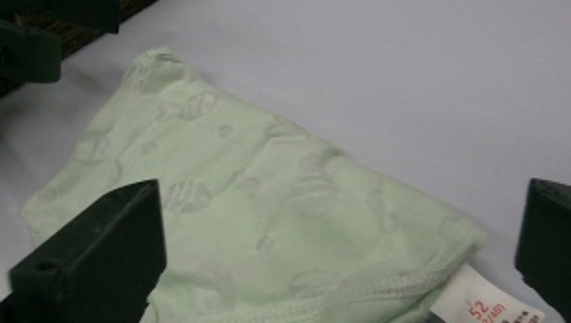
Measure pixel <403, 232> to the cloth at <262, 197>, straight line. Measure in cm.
6.3
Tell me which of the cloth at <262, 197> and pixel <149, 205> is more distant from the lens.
cloth at <262, 197>
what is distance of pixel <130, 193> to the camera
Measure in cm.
8.6
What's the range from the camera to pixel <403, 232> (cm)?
15.0
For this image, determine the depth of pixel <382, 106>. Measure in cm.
20.1
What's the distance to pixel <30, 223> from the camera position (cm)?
20.9
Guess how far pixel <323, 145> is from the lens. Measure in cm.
18.6
